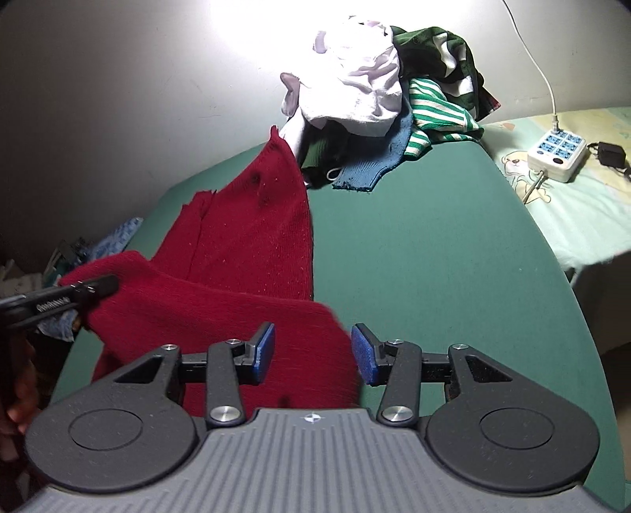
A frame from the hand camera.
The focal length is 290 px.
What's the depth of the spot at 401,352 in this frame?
86 mm.
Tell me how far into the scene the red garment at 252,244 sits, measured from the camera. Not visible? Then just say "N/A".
378 mm.
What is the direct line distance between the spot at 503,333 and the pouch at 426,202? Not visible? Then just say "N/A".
N/A
